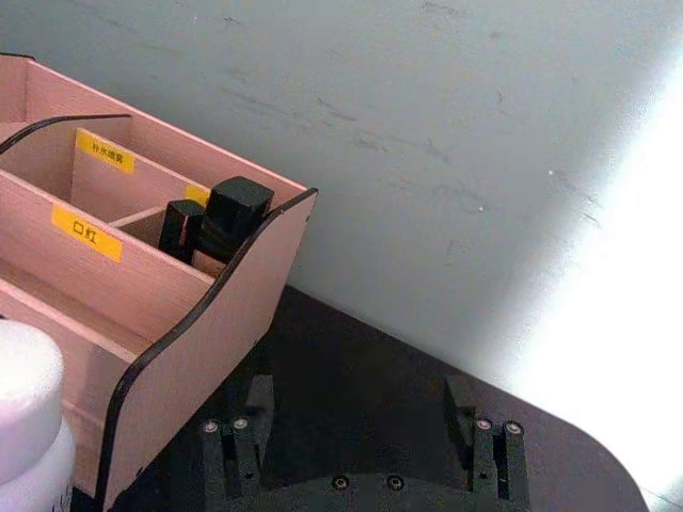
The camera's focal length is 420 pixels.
Measured from the camera, the spot at (634, 32) is 305 mm away.
The spot at (543, 427) and the spot at (285, 50) are 416 mm apart.
When the spot at (285, 50) and the spot at (332, 285) are compared by distance to the camera, the closer is the spot at (285, 50).
Depth comparison of the spot at (26, 448) and the spot at (49, 270): the farther is the spot at (49, 270).
Between the spot at (155, 31) and the spot at (26, 448), the distance is 418 mm.
In camera coordinates, the spot at (543, 427) has a depth of 380 mm.
The camera depth at the spot at (155, 31) is 407 mm.
The Euclidean distance from the spot at (634, 32) to the spot at (332, 285) measures 329 mm.
